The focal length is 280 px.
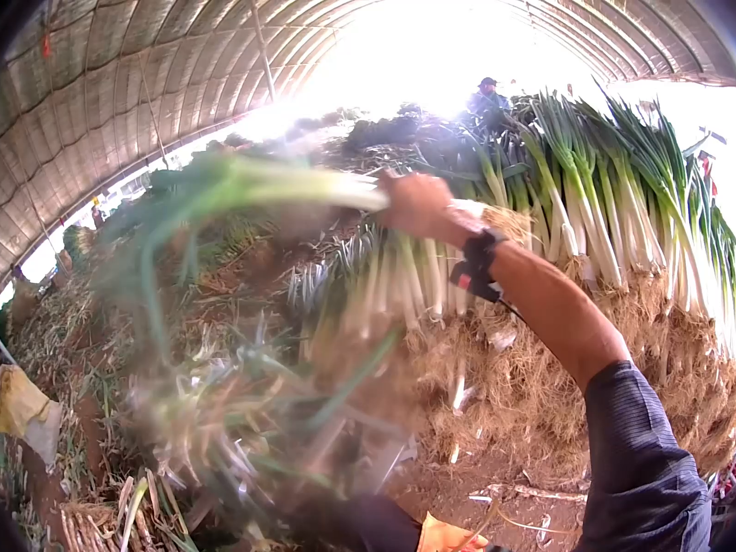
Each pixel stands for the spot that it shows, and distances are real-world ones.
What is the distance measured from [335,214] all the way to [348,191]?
1603 millimetres

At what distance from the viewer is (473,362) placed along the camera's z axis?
24.49 inches

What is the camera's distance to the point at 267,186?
375 millimetres

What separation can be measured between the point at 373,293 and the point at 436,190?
0.556m

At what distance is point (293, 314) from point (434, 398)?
2.703ft

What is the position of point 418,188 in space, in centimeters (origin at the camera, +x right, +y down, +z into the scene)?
(6.3, -11.0, 34.1)

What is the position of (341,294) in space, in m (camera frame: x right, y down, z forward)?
(-0.104, 0.072, 1.115)

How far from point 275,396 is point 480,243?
0.640 m

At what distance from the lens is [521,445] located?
63.9 cm

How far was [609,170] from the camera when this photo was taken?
0.528 meters

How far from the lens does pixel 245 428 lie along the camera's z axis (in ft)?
1.899

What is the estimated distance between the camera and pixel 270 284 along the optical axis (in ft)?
5.054

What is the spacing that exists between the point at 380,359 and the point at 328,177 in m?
0.514

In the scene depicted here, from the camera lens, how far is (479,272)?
312mm

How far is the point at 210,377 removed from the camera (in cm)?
82.4

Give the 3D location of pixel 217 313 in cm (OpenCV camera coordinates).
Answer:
(-84.8, 20.3, 143.1)

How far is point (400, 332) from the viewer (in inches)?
28.16
